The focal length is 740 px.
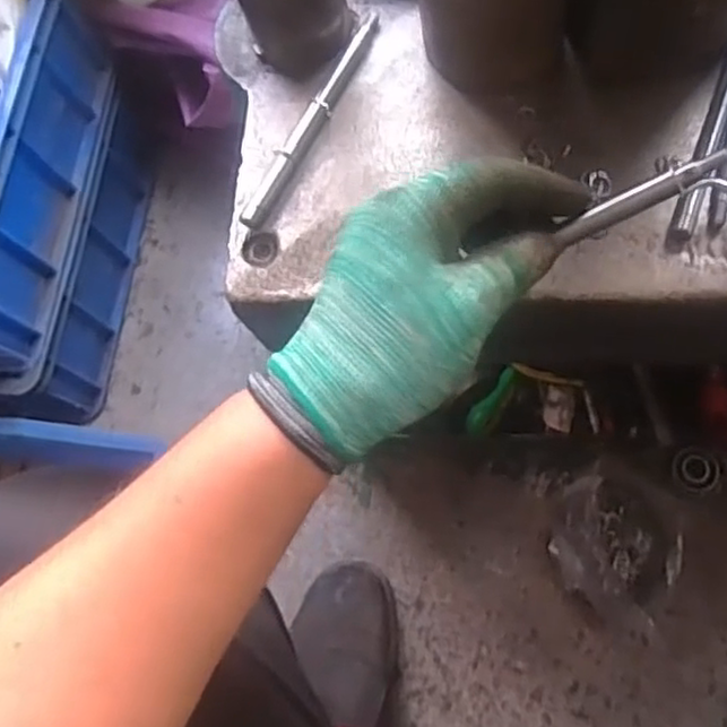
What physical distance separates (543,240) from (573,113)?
0.16 metres

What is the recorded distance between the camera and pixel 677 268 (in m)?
0.40

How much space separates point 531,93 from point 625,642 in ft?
1.86

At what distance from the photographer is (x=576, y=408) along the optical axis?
0.80 m

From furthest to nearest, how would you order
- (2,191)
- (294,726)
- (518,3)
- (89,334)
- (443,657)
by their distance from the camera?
(89,334) > (443,657) > (2,191) > (294,726) > (518,3)

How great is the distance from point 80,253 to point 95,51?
0.22 m

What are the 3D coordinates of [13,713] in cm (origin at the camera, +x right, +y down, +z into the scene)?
(-11.7, 11.7, 28.5)

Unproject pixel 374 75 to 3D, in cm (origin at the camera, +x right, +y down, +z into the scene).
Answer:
(0.7, -18.3, 45.5)

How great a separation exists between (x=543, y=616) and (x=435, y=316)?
581mm

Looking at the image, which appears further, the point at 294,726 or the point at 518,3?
the point at 294,726

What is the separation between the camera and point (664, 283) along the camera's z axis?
394 mm

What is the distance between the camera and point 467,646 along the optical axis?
0.78 meters

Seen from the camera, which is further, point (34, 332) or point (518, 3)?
point (34, 332)

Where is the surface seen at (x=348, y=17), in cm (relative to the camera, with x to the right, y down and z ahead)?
(-1.0, -22.7, 46.6)

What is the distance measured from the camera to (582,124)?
428mm

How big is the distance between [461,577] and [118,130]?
0.62 meters

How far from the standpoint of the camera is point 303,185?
1.450 ft

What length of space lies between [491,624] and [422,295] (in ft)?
1.91

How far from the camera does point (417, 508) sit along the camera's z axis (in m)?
0.82

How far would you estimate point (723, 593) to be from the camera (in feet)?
2.46

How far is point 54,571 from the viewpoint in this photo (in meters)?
0.31

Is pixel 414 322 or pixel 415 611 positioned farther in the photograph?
pixel 415 611

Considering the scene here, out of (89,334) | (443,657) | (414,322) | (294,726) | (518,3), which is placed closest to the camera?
(414,322)
